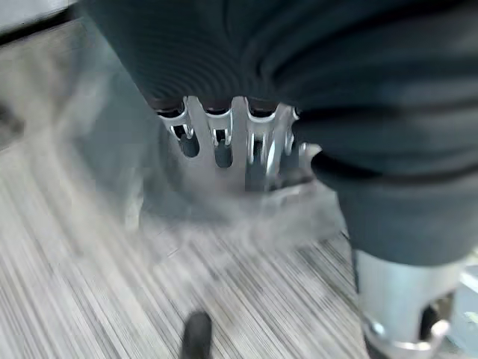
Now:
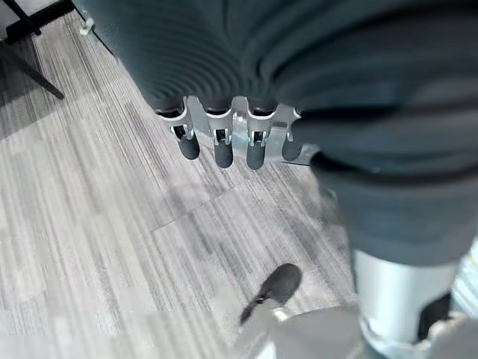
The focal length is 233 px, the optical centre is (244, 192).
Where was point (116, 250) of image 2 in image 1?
[113, 293]
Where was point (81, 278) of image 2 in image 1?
[72, 335]
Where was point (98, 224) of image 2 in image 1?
[85, 268]
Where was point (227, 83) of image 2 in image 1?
on the gripper
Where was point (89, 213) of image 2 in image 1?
[73, 256]
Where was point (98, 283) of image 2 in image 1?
[96, 336]
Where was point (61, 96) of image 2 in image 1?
[17, 130]
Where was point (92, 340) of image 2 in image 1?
out of view
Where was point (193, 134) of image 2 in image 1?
on the gripper
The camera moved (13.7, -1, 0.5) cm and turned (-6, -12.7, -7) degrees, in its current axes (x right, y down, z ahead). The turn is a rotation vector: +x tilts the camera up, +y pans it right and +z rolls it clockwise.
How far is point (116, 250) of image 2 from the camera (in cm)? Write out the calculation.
Same point in image 1: (113, 293)
Lens distortion: small
Corrected for the turn = (113, 293) rotated by (6, 12.7, 7) degrees = (169, 246)
Disparity in x = 169 - 116 = 53 px
Pixels from centre = 169 - 244 = -75 px
Depth = (focal length · move right - pixels from centre · move ahead) / disparity = (233 · 13.7 - (-75) · 0.5) / 53 = (3192.1 - (-37.5)) / 53 = 3229.6 / 53 = 60.9 cm
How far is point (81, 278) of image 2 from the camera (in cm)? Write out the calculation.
Same point in image 1: (72, 335)
Lens distortion: small
Corrected for the turn = (72, 335) rotated by (6, 12.7, 7) degrees = (136, 273)
Disparity in x = 136 - 81 = 55 px
Pixels from centre = 136 - 244 = -108 px
Depth = (focal length · move right - pixels from centre · move ahead) / disparity = (233 · 13.7 - (-108) · 0.5) / 55 = (3192.1 - (-54)) / 55 = 3246.1 / 55 = 59.0 cm
